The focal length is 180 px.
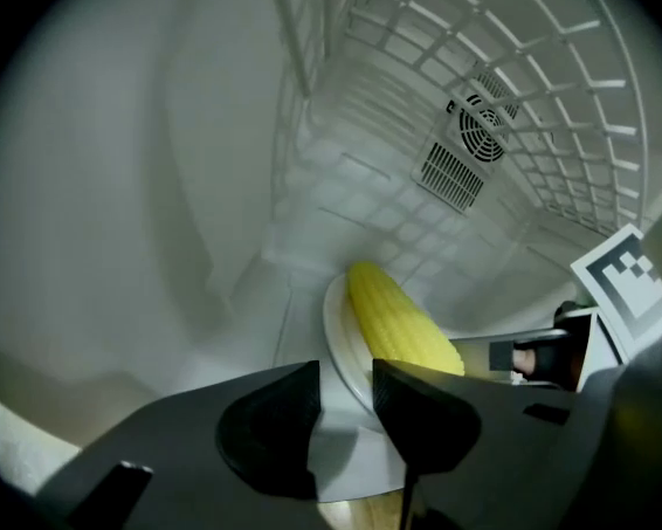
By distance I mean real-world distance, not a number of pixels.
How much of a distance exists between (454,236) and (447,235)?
12 mm

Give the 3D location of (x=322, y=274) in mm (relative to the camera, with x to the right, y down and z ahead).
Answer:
(-11, 11, 210)

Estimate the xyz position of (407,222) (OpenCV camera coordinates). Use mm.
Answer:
(91, -52, 197)

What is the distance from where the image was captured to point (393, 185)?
178 mm

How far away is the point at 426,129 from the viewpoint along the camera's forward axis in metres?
0.147

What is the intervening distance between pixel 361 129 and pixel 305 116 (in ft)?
0.180

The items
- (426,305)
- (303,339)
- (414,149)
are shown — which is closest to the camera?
(303,339)

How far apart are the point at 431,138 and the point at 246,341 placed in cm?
25.3

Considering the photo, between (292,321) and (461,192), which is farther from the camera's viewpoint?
(461,192)

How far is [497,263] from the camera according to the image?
217mm

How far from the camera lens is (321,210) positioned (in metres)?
0.188

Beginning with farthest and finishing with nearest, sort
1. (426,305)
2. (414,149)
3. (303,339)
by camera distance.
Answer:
(426,305)
(414,149)
(303,339)

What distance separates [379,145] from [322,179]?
68mm

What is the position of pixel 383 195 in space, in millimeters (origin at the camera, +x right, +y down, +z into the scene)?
(56, -77, 183)

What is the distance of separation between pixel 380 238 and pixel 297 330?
14.0cm

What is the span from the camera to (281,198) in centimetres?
17.9

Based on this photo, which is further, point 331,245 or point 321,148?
point 331,245

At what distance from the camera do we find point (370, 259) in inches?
8.51

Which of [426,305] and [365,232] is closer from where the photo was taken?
[365,232]

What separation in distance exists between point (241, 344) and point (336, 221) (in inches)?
5.88

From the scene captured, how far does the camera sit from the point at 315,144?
0.157 m

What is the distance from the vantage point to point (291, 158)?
159 mm

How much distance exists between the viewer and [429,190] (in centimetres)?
17.9
